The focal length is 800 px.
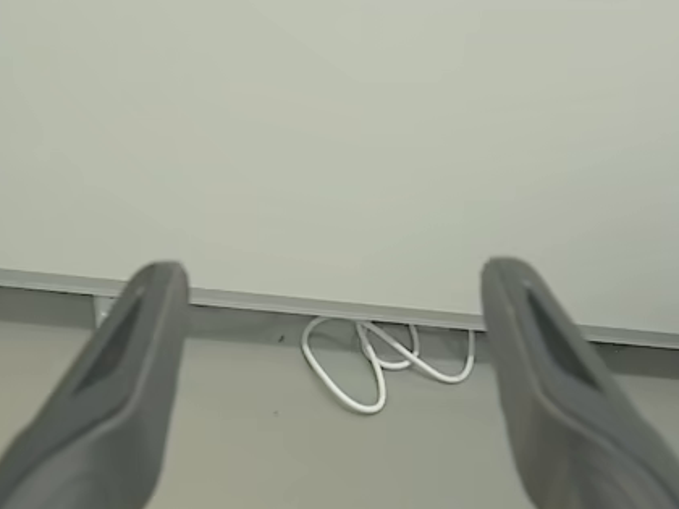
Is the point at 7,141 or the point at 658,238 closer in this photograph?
the point at 7,141

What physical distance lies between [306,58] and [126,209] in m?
0.230

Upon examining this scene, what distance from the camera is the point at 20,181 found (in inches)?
29.33

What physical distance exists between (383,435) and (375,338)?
0.150 meters

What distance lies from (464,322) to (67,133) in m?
0.446

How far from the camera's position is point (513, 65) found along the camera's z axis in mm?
705

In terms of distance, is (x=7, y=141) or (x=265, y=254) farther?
(x=265, y=254)

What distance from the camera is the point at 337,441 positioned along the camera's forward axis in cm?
77.9

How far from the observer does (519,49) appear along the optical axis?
0.696 m

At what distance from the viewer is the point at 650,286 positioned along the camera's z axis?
33.41 inches

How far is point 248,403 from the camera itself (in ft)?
2.642

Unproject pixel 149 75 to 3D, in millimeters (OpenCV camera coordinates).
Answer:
(-166, -159, 695)

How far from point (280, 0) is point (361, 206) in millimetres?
214

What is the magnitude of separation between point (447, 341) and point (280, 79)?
393 millimetres

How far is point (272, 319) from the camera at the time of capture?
925 mm

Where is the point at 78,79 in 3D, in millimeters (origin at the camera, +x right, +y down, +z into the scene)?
(-228, -154, 694)

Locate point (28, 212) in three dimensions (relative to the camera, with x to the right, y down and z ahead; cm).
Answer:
(-29.8, -4.1, 76.4)

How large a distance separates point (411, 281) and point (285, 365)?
0.542ft

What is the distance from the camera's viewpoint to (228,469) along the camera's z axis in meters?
0.730

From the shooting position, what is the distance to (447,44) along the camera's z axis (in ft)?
2.270
